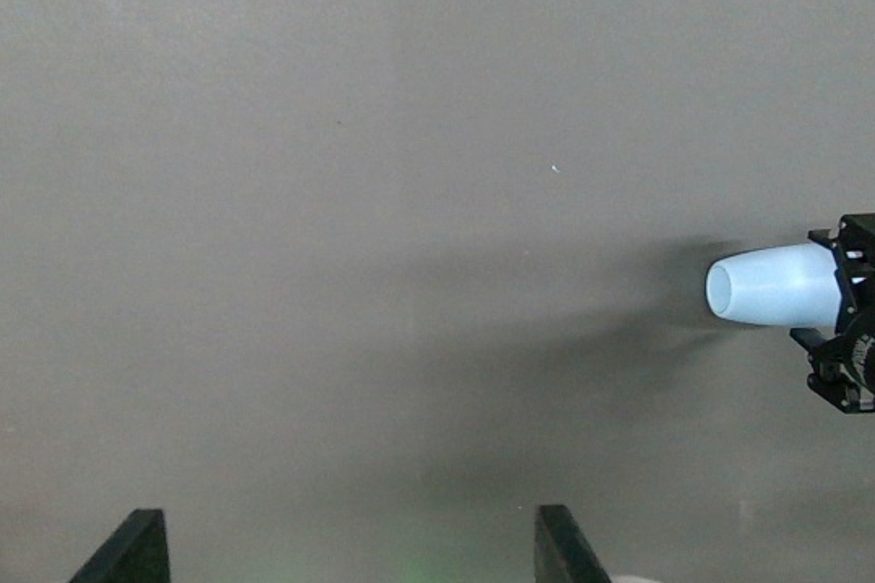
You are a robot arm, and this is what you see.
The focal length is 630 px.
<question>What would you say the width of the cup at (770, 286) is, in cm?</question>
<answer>The span of the cup at (770, 286) from edge to edge is 6.4 centimetres.</answer>
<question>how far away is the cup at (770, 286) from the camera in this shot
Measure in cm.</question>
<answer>The camera is separated from the cup at (770, 286) by 49.6 centimetres.</answer>
